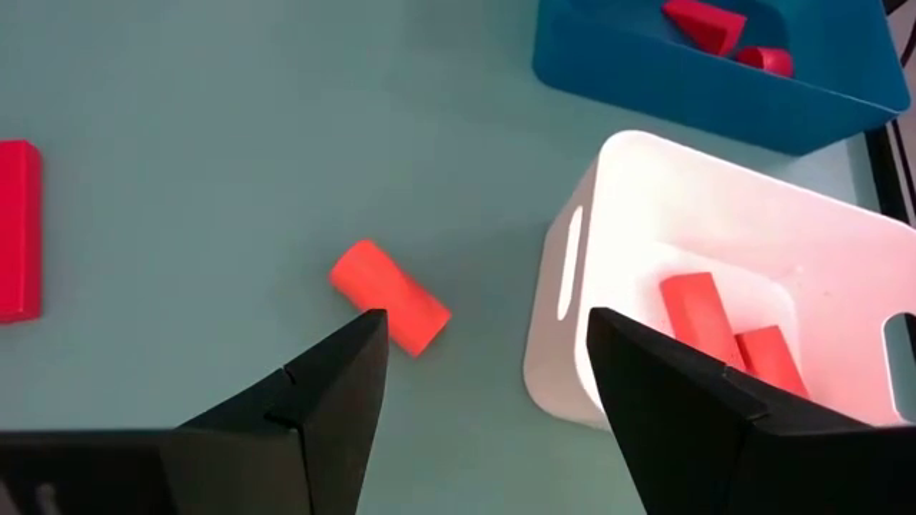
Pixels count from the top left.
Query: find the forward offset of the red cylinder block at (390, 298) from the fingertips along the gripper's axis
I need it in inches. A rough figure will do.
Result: 4 inches
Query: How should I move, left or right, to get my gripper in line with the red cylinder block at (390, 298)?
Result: left
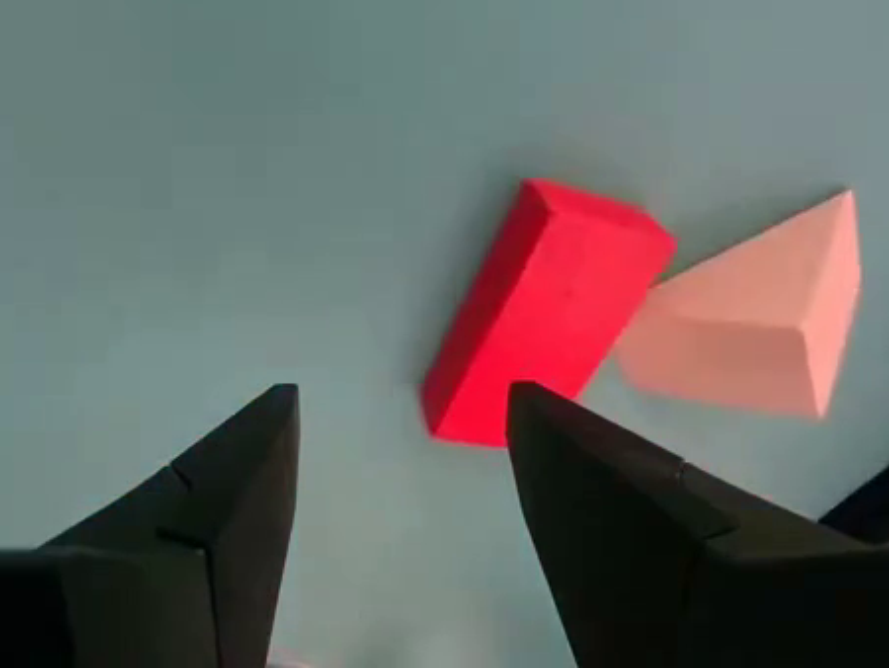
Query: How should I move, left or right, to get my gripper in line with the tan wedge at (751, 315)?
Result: right
